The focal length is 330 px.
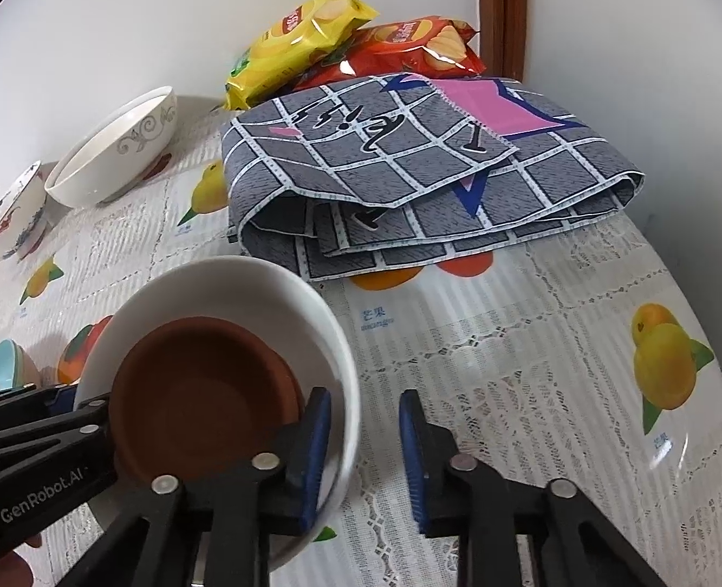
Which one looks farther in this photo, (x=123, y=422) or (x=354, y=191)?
(x=354, y=191)

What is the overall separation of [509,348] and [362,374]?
0.072 metres

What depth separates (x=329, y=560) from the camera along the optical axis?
10.7 cm

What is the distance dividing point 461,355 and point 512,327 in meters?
0.031

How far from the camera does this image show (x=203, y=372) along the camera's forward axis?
11.5cm

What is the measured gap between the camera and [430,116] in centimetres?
21.4

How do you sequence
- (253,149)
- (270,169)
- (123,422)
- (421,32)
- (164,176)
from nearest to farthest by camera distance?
(123,422) → (270,169) → (253,149) → (421,32) → (164,176)

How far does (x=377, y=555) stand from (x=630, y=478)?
0.409 feet

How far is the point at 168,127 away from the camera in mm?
288

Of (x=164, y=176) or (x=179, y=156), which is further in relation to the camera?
(x=179, y=156)

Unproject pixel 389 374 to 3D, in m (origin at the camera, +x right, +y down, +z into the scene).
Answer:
(0.013, 0.038, 0.151)

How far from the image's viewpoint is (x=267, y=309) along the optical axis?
5.04 inches

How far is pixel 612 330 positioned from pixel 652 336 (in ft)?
0.102

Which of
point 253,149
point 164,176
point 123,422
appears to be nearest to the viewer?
point 123,422

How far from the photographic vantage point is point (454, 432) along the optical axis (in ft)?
0.429

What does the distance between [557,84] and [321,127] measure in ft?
1.167

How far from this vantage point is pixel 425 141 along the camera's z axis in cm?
20.6

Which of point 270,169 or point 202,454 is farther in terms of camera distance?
point 270,169

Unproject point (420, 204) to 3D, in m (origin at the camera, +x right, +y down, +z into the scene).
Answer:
(0.033, -0.050, 0.180)

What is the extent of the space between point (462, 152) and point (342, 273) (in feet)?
0.362

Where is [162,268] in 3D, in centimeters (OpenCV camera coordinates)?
(-14.5, -2.1, 21.4)

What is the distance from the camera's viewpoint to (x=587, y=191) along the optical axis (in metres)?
0.151

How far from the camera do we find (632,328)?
14.3 centimetres
